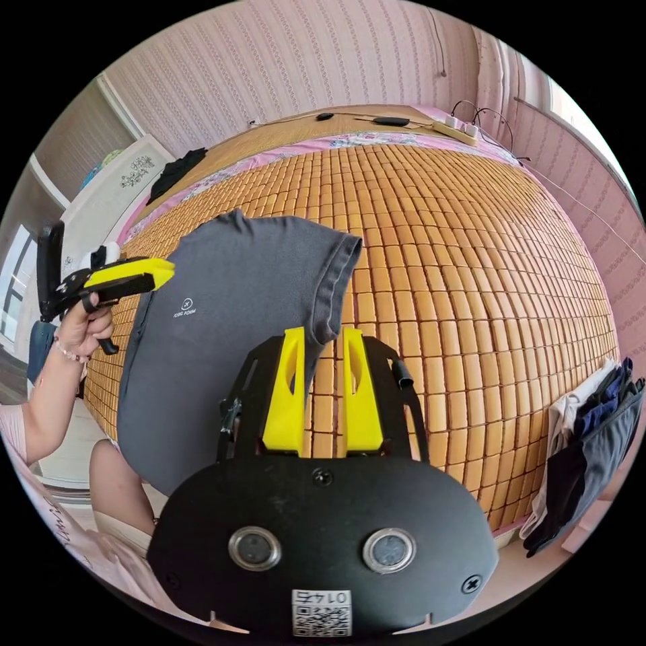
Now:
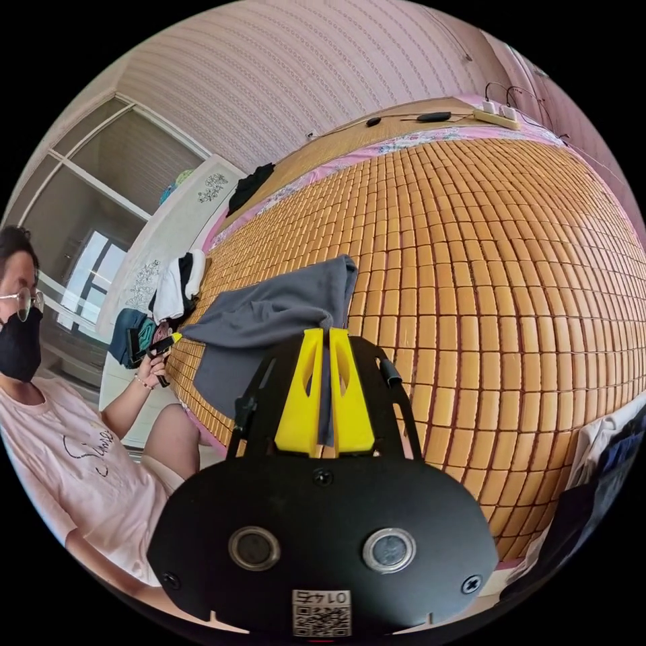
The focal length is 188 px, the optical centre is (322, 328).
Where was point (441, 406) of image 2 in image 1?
[434, 411]
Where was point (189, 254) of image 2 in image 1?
[103, 248]
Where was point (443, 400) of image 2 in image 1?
[435, 405]
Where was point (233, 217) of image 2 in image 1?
[154, 204]
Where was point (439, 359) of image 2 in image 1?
[425, 366]
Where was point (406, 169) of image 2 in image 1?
[363, 165]
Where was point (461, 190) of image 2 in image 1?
[424, 194]
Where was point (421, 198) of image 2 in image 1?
[383, 196]
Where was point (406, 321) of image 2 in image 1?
[387, 327]
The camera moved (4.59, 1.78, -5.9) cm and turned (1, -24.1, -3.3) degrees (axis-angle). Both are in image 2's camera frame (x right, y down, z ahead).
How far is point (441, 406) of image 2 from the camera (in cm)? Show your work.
Same point in image 1: (434, 411)
Lens distortion: too large to triangulate
Depth ≈ 16.1 cm
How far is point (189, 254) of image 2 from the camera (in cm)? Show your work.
Same point in image 1: (103, 248)
Lens distortion: too large to triangulate
Depth ≈ 73.8 cm
